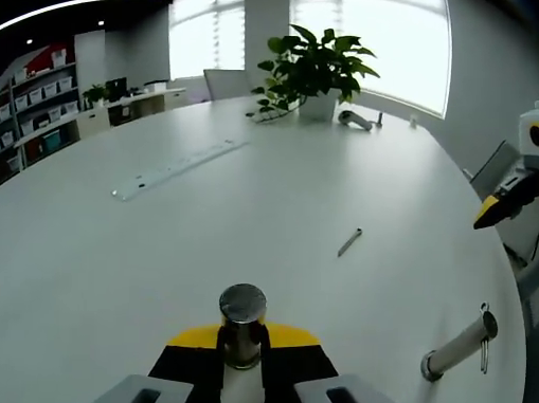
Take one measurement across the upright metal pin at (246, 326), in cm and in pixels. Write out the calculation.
Actual size ≈ 1.6 cm
Endpoints: (223, 326), (261, 326)
Size in the image = 261 - 223 = 38 px
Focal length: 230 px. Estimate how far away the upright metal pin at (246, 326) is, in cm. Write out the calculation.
Distance from the camera = focal length · actual size / size in the image = 230 · 1.6 / 38 = 9.7 cm
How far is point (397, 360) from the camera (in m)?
0.111
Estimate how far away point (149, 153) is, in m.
0.415
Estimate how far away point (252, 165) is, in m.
0.353
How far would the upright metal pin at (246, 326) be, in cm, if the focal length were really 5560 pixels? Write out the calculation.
Distance from the camera = focal length · actual size / size in the image = 5560 · 1.6 / 38 = 234.1 cm
